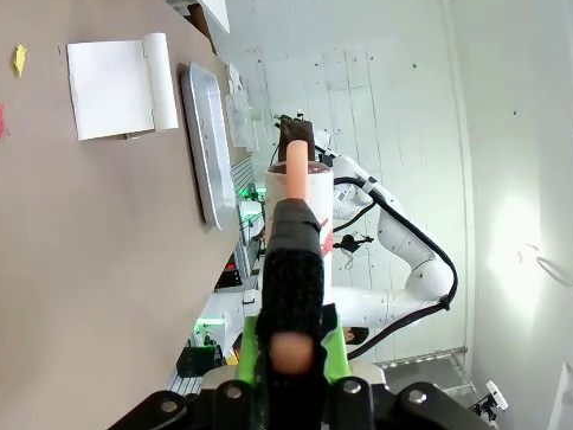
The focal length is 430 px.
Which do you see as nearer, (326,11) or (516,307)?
(516,307)

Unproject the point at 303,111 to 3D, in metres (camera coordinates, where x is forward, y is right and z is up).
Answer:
(3.926, 0.166, 0.956)

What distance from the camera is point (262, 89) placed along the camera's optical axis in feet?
12.763

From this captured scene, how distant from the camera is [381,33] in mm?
3710

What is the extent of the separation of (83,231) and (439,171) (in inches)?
158.12

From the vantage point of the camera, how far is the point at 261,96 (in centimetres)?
391.1

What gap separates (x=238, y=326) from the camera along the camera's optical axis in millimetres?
1132

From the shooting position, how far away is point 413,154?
3.986 meters

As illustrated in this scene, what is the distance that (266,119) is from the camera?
3964 millimetres

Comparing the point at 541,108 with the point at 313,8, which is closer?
the point at 541,108

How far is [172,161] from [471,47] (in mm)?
3431

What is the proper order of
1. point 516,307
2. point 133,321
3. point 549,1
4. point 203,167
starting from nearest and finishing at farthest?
point 133,321, point 203,167, point 549,1, point 516,307

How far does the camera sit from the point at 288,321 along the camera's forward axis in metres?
0.121

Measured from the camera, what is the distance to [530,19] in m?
2.302

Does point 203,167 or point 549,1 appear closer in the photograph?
point 203,167

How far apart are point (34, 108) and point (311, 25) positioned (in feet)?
12.513

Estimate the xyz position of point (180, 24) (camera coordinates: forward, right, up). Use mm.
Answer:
(859, -229, 418)

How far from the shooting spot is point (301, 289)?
4.82 inches

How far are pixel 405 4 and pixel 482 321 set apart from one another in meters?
3.171

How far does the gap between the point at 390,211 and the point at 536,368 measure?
8.697 feet

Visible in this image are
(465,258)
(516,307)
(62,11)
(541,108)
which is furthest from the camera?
(465,258)

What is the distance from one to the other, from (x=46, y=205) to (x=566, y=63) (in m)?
2.705

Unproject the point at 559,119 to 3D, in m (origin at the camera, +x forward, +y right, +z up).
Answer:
(2.284, 1.726, 0.581)
